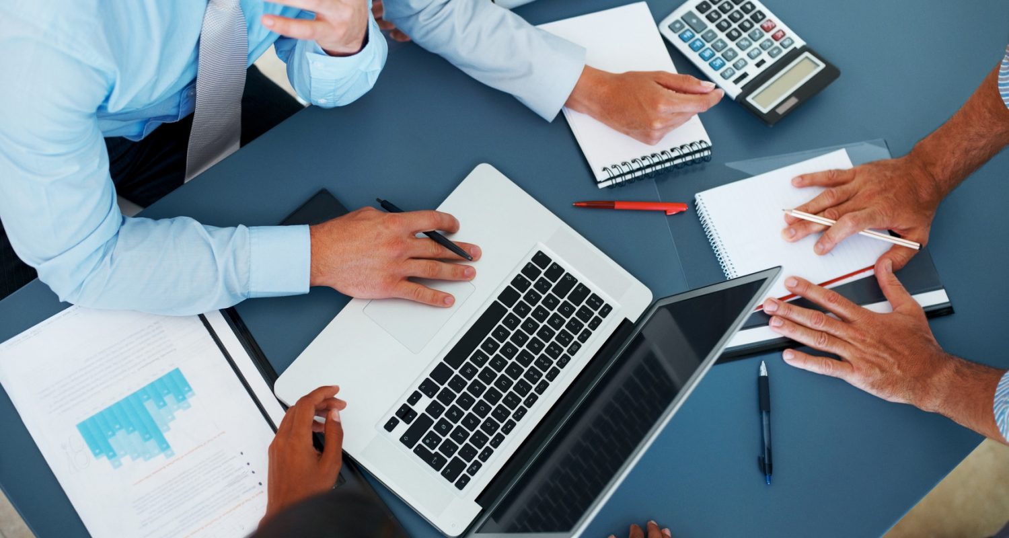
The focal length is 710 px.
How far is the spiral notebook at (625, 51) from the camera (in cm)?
115.5
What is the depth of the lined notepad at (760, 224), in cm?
110.4
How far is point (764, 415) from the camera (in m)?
1.031
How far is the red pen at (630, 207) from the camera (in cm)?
110.8
